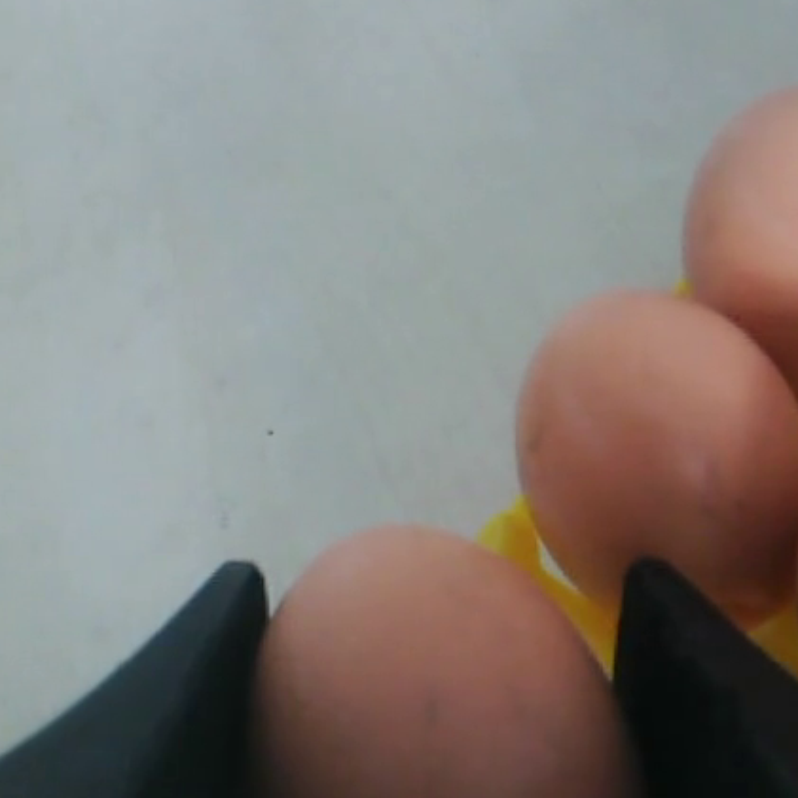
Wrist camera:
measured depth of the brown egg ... 93mm
